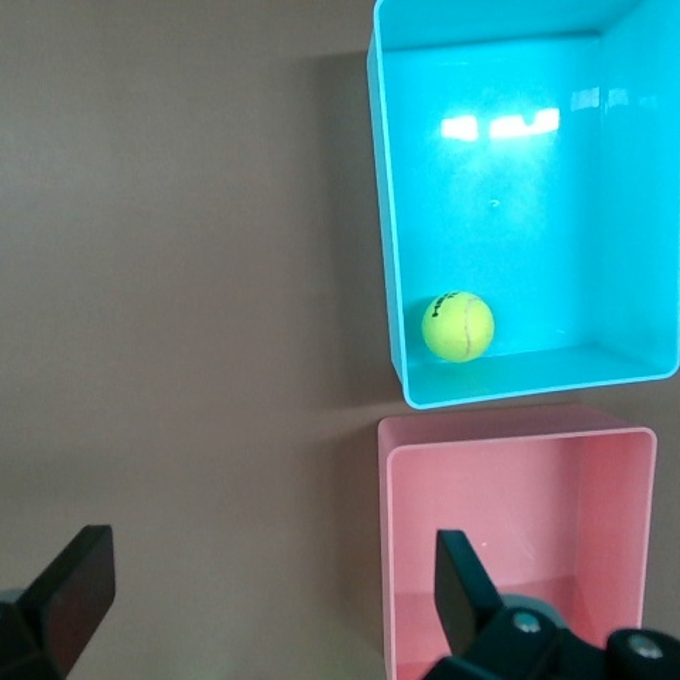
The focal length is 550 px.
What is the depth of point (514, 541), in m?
0.602
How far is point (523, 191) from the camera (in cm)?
53.0
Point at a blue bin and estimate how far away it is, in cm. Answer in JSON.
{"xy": [530, 121], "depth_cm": 51.8}
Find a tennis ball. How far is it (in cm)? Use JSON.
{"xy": [458, 322], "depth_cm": 48.9}
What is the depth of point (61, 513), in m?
0.564
